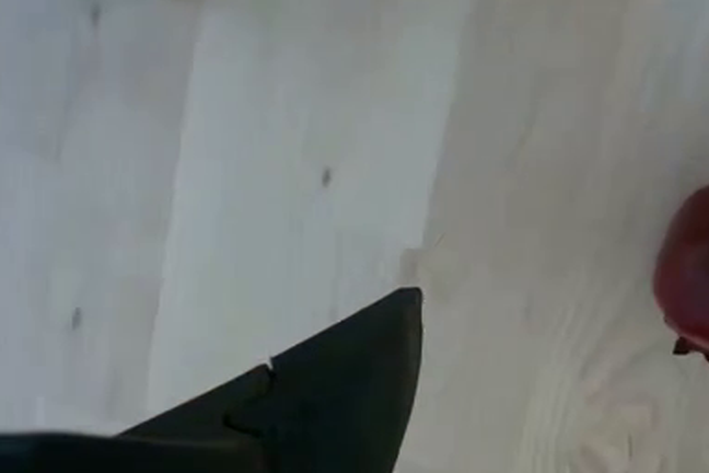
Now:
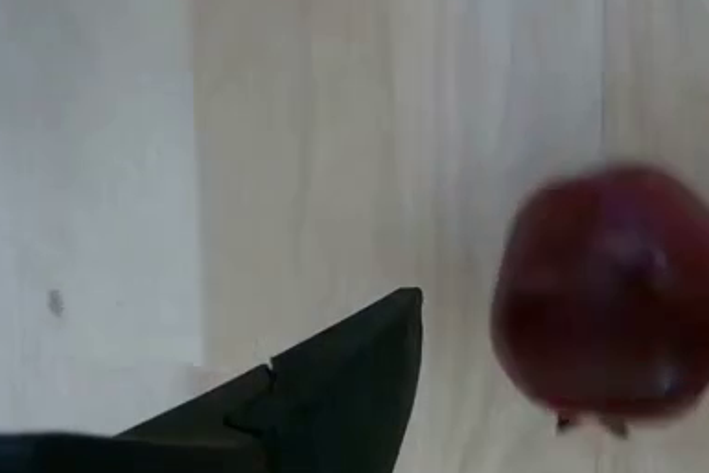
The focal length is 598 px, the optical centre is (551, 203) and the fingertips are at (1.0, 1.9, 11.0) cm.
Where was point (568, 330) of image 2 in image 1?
out of view
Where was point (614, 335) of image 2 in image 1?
out of view
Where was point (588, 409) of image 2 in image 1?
[703, 340]
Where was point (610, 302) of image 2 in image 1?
out of view
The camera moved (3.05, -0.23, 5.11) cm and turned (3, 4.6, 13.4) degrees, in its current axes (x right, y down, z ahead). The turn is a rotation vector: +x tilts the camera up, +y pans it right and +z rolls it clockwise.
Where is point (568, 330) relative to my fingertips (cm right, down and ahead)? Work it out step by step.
Same point in image 1: out of view, so can't triangulate
Depth by eye ≈ 9.9 cm
Right of the camera = (x - centre x) × depth / focal length = (568 - 551) × 9.9 / 598 = 0.3 cm
Down from the camera = (y - centre y) × depth / focal length = (330 - 203) × 9.9 / 598 = 2.1 cm
From the fingertips = (right, down, depth) - fingertips = (0.3, 2.1, 9.9) - (1.0, 1.9, 11.0) = (-0.7, 0.2, -1.1) cm
Would the fingertips close on that exact spot? yes
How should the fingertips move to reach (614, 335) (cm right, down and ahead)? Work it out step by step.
Same point in image 1: out of view, so can't triangulate
Depth by eye ≈ 9.7 cm
Right of the camera = (x - centre x) × depth / focal length = (614 - 551) × 9.7 / 598 = 1.0 cm
Down from the camera = (y - centre y) × depth / focal length = (335 - 203) × 9.7 / 598 = 2.1 cm
From the fingertips = (right, down, depth) - fingertips = (1.0, 2.1, 9.7) - (1.0, 1.9, 11.0) = (0.0, 0.2, -1.3) cm
Would the fingertips close on that exact spot? yes
